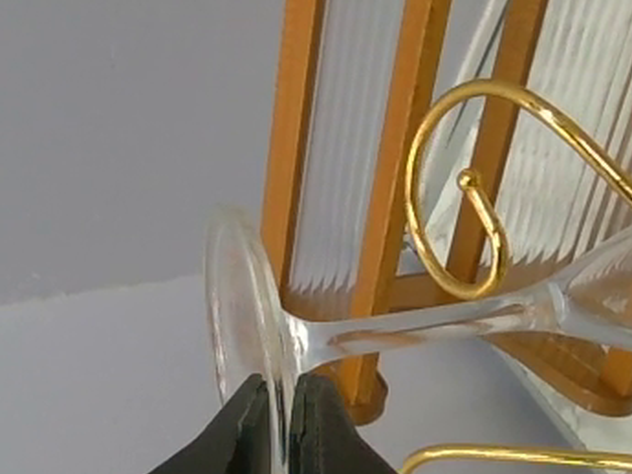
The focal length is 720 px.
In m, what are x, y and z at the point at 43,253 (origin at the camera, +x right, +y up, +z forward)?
(-0.220, -0.014, 0.581)

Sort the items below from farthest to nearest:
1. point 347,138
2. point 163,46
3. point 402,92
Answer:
point 163,46
point 347,138
point 402,92

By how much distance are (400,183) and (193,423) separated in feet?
1.111

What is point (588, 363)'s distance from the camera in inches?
14.56

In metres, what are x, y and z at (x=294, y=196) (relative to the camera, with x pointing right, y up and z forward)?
(-0.011, 0.019, 0.353)

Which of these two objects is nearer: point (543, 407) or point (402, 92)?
point (402, 92)

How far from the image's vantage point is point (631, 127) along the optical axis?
0.511 m

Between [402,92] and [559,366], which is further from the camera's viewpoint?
[559,366]

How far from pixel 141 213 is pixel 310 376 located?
49.1 cm

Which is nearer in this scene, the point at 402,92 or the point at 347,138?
the point at 402,92

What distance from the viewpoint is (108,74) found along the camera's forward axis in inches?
20.45

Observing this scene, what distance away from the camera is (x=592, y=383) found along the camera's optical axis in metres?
0.354

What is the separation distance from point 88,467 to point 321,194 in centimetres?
27.9

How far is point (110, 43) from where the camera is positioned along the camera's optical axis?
507mm

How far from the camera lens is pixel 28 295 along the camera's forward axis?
598mm

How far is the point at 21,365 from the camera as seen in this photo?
21.53 inches

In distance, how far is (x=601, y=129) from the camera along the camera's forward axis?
534 millimetres

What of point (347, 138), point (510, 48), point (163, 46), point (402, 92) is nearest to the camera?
point (402, 92)

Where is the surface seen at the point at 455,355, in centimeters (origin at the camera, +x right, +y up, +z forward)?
(13.3, -11.5, 68.0)

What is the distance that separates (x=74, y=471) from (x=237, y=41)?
33.3cm

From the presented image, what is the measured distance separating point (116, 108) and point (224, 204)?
140 mm

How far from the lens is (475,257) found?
0.443 m

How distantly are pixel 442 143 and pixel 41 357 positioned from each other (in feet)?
1.310
